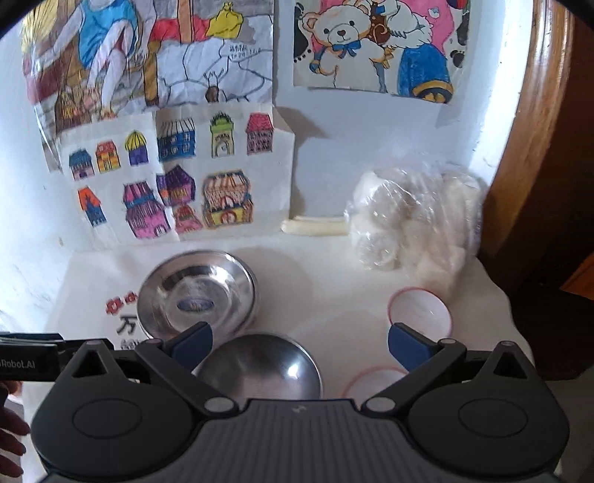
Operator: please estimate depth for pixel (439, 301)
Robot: 33.0 cm
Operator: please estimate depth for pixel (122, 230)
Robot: 41.1 cm
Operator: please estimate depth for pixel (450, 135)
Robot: 38.9 cm
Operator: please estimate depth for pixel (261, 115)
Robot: 33.0 cm
